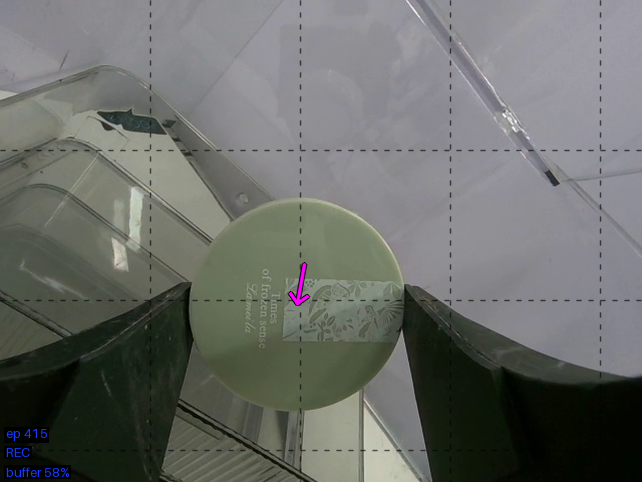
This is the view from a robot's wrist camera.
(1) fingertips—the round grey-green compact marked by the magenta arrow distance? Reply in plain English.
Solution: 0.8 inches.
